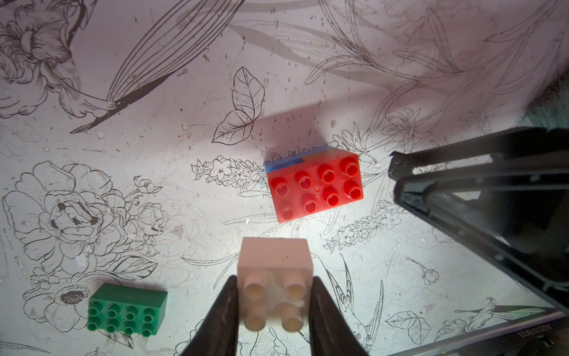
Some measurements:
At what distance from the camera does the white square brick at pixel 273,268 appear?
3.2 inches
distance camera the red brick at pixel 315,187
5.4 inches
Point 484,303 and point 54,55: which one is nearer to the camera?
point 54,55
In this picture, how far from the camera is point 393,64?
7.1 inches
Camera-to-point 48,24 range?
6.0 inches
